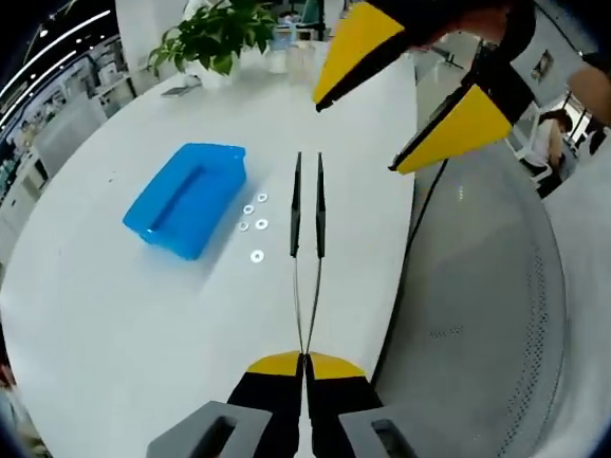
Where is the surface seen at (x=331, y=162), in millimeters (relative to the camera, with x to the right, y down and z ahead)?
(43, -111, 360)

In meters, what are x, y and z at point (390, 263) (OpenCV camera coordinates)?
(0.105, 0.042, 0.259)

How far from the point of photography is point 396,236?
0.282m

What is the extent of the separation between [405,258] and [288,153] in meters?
0.254

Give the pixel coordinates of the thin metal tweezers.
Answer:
[321,231]

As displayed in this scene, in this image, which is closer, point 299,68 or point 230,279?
point 230,279

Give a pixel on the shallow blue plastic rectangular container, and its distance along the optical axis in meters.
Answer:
(186, 200), 0.310 meters

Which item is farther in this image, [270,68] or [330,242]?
[270,68]

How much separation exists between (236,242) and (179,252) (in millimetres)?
74

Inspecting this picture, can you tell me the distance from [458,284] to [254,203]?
28.5 cm

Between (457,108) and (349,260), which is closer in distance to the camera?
(457,108)

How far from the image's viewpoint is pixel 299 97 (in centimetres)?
51.2

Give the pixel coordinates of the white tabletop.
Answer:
(115, 318)

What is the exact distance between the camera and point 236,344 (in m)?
0.205

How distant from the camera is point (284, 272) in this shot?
9.93 inches

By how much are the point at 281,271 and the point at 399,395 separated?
196mm

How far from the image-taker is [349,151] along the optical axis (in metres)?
0.378

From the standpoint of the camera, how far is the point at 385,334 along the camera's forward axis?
21.2 centimetres

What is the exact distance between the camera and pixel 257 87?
566 millimetres

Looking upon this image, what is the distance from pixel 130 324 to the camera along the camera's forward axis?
0.204 meters
